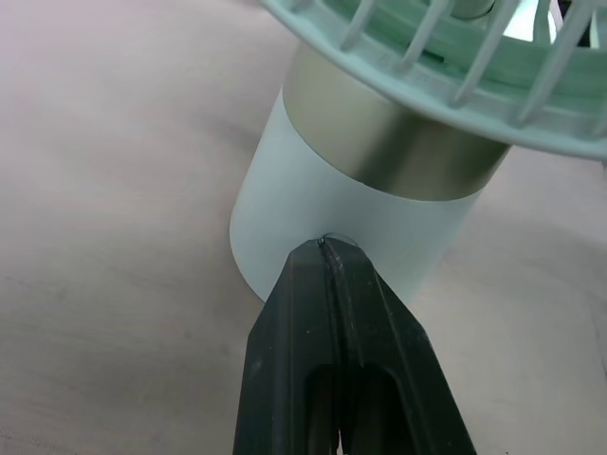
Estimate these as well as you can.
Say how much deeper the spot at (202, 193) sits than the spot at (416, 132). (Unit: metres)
0.070 meters.
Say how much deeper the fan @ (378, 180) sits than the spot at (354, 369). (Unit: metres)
0.030 meters.
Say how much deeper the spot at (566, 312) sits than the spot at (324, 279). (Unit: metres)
0.094 meters.
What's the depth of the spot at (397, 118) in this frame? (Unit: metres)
Around 0.077 meters.
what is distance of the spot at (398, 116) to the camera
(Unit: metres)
Approximately 0.077 meters.
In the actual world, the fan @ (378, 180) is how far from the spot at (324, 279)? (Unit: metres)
It comes to 0.029 meters.
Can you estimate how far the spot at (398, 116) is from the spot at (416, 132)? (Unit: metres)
I'd say 0.005 meters.
